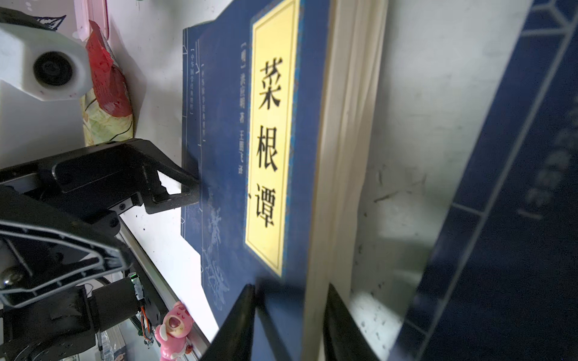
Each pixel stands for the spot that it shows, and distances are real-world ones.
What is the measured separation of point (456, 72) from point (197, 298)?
28.3 centimetres

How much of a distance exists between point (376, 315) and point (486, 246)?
5.8 cm

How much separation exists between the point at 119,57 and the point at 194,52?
0.276 m

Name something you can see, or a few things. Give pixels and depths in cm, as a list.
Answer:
- yellow label (271, 141): 7.8 cm

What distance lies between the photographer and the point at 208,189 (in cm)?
15.1

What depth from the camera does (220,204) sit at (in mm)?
128

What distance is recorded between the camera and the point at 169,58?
21.3cm

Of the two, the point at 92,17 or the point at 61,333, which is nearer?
the point at 61,333

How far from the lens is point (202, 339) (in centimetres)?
24.3

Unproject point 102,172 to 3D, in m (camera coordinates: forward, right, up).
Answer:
(0.163, -0.148, 0.004)

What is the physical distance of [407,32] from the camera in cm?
7.8

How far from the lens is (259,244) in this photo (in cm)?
8.9

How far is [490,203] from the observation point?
0.064 m

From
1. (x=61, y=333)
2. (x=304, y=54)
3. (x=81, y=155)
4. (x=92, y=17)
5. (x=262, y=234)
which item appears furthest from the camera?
(x=92, y=17)

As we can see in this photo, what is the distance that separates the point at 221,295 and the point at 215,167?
3.12 inches

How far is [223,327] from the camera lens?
68 millimetres

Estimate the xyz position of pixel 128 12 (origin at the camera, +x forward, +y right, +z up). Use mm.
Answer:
(278, -218, 211)

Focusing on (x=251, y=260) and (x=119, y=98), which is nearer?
(x=251, y=260)
